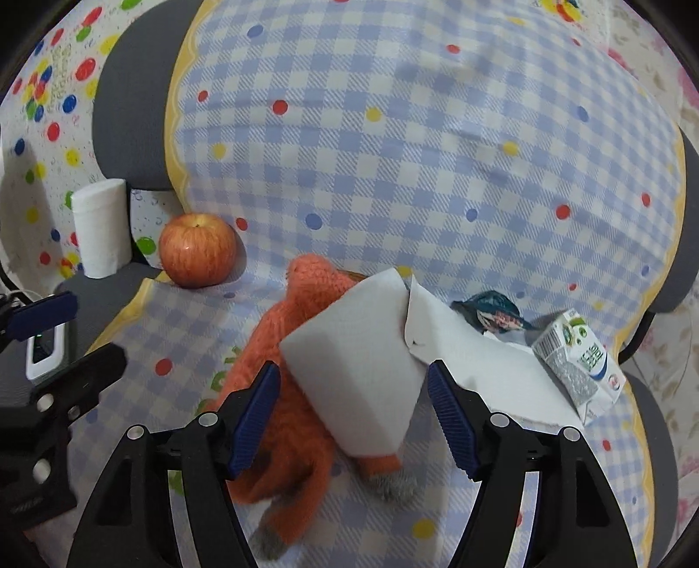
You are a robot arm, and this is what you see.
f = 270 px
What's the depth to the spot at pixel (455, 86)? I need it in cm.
14.0
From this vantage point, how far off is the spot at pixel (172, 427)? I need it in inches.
5.0
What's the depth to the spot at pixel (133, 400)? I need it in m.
0.133
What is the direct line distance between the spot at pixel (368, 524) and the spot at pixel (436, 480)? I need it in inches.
1.8
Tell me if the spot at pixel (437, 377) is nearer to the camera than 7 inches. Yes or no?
yes
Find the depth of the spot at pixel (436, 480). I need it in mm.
122
